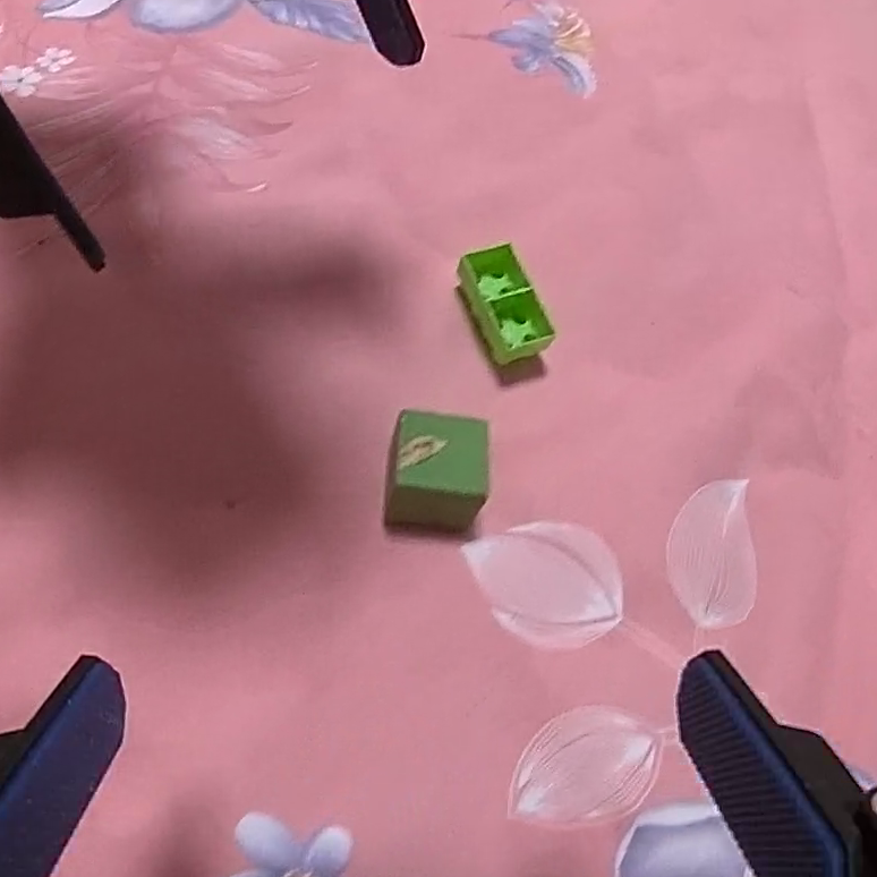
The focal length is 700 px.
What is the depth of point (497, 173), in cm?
28.6
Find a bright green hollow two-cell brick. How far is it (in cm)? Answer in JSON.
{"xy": [505, 311], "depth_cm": 25.6}
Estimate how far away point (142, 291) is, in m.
0.24
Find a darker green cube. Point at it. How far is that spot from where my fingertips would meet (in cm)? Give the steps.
Where the fingertips would meet: pixel (404, 665), depth ≈ 12.9 cm
Darker green cube: pixel (437, 469), depth ≈ 21.5 cm
Forward = object depth − fingertip depth = 21.5 − 12.9 = 8.6 cm
Right of the fingertips ≈ 1.1 cm
Down from the fingertips ≈ -3.8 cm
Straight-line distance = √(forward² + right² + down²) = √(8.6² + 1.1² + (-3.8)²) = 9.5 cm
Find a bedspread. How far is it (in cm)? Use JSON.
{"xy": [860, 243], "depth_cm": 32.0}
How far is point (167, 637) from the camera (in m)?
0.20
